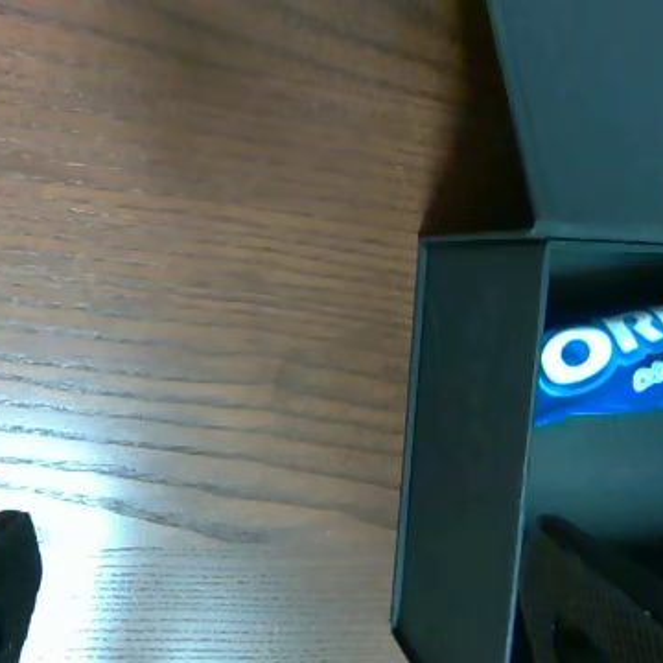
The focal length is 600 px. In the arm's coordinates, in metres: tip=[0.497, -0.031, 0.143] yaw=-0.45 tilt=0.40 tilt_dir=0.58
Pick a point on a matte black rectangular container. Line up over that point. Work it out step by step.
Matte black rectangular container: pixel (662, 479)
Going straight down, the gripper lands at: (193, 371)
Gap right in the picture ≈ 0.229 m
Gap up in the picture ≈ -0.062 m
Picture right, in the arm's axes = (cos(yaw), sin(yaw)) = (cos(-0.45), sin(-0.45)) = (0.900, -0.435)
Picture up, in the arm's axes = (-sin(yaw), cos(yaw)) = (0.435, 0.900)
Move = gap right · picture right + gap up · picture up = 0.229 · (0.900, -0.435) + (-0.062) · (0.435, 0.900) = (0.179, -0.155) m
Target = tip + move = (0.497, -0.031) + (0.179, -0.155) = (0.676, -0.186) m
Length of the move = √(0.179² + (-0.155)²) = 0.237 m
Lined up already (within 0.02 m)? 0.237 ≥ 0.02, so no
